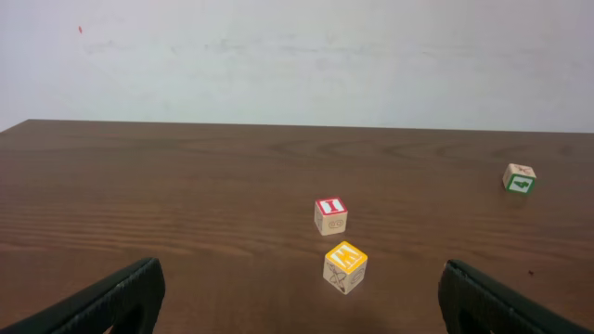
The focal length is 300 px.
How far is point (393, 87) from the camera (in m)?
0.611
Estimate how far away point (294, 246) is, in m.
0.333
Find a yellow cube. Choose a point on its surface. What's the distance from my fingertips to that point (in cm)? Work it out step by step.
Where the fingertips would meet: pixel (296, 274), depth ≈ 9.5 cm
Yellow cube: pixel (345, 261), depth ≈ 27.6 cm
Ahead = object depth − fingertip depth = 27.6 − 9.5 = 18.1 cm
Right of the fingertips ≈ 4.3 cm
Down from the fingertips ≈ 5.2 cm
Distance = √(ahead² + right² + down²) = √(18.1² + 4.3² + 5.2²) = 19.3 cm
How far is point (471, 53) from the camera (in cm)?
57.4
